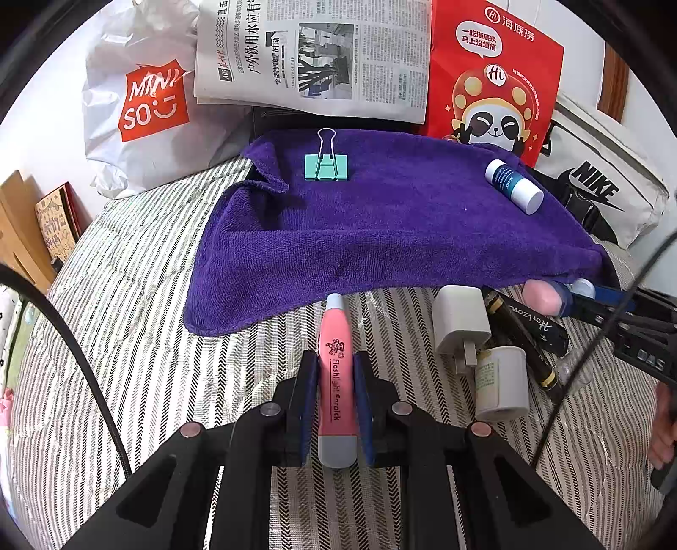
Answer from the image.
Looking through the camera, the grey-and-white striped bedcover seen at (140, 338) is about thirteen centimetres away.
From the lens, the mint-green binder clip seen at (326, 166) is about twenty-three centimetres away.
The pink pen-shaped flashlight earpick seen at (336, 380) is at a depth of eleven centimetres.
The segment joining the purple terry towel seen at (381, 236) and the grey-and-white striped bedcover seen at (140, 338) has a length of sixteen centimetres.
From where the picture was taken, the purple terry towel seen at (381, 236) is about thirteen centimetres away.
